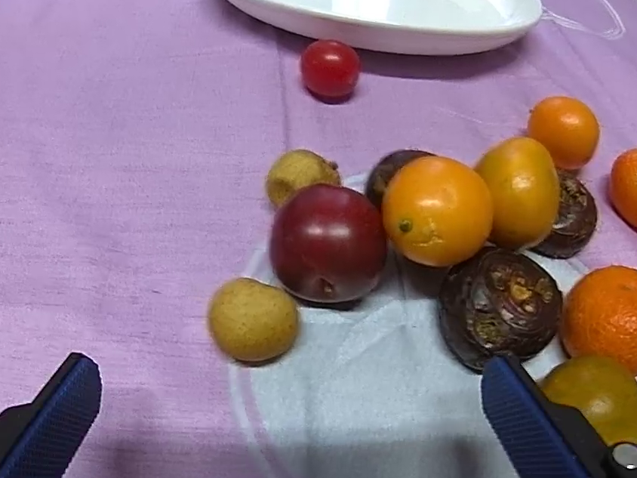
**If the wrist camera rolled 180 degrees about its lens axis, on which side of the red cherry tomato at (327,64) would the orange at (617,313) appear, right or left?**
Left.

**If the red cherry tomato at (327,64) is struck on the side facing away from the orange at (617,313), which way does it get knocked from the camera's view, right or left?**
Right.

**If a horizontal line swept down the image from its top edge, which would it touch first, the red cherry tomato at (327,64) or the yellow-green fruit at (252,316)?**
The red cherry tomato.

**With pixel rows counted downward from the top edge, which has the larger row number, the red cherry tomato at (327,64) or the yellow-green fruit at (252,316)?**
The yellow-green fruit.

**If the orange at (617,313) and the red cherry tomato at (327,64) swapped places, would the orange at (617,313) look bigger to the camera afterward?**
No.

